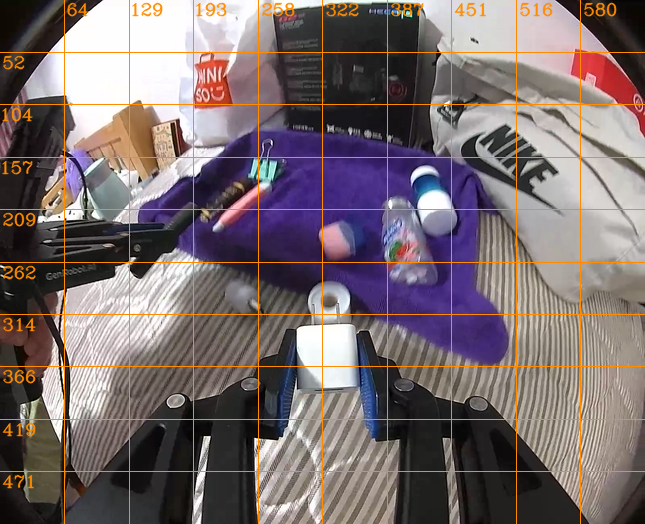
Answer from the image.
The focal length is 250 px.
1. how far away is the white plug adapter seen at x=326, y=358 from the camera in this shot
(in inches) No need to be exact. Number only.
4
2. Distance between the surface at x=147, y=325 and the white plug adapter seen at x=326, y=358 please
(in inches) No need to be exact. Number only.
8
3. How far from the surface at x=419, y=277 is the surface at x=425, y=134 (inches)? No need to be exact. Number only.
11
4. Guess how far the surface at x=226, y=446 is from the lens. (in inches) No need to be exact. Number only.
2
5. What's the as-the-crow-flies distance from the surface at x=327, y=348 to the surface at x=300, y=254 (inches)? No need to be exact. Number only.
5
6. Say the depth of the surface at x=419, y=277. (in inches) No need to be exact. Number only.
7
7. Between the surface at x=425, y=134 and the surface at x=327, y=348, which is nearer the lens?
surface at x=327, y=348
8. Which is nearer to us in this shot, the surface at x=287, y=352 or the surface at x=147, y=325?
surface at x=287, y=352
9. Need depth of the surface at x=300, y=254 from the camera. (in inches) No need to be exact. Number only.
9
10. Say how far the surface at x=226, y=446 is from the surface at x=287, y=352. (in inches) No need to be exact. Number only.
2
